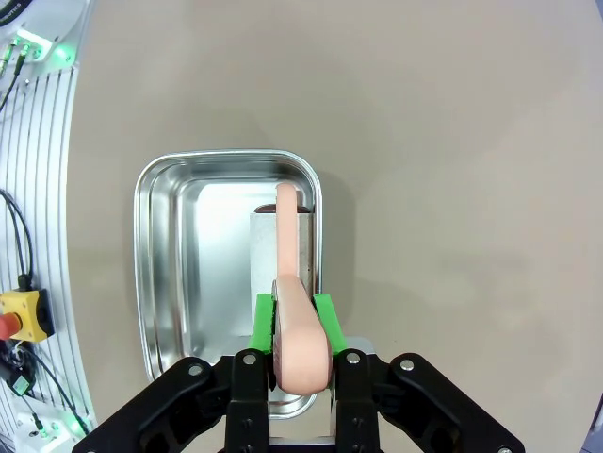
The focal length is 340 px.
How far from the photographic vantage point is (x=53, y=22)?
360mm

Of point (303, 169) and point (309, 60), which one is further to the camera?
point (309, 60)

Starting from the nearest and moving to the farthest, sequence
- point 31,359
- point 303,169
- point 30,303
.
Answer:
point 303,169
point 30,303
point 31,359

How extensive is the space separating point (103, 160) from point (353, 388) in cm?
28.9

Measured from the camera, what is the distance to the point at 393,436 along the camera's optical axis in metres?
0.27

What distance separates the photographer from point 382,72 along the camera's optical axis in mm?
252

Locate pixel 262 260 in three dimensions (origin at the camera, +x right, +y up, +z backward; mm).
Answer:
(-25, -18, -214)

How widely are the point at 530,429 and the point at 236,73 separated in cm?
45.5

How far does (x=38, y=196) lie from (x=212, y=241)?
0.40 m

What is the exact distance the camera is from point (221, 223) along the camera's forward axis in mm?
266

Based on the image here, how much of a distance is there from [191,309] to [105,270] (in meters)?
0.09

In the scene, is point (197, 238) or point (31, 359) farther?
point (31, 359)

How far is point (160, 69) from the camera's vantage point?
0.862 feet

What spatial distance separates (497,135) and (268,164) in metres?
0.20

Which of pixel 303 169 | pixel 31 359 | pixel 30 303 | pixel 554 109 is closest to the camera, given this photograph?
pixel 303 169

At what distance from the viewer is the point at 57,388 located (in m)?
0.45

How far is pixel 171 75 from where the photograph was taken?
0.26 metres

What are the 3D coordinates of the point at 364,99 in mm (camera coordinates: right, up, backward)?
(49, 106, -255)

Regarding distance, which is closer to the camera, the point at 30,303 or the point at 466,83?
the point at 466,83

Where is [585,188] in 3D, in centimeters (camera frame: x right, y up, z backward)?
(27.3, 4.2, -24.6)

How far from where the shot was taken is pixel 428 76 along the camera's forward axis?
25.0cm

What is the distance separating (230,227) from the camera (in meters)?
0.27

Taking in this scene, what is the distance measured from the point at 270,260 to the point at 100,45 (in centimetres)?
28.2
